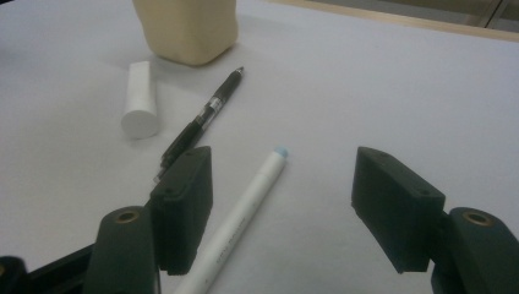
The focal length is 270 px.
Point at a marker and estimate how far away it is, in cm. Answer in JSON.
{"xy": [197, 281], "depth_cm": 12.6}
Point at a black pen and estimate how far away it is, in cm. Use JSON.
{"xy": [186, 140], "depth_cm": 19.3}
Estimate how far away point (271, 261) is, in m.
0.14
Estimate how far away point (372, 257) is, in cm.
14.1
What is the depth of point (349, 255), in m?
0.14
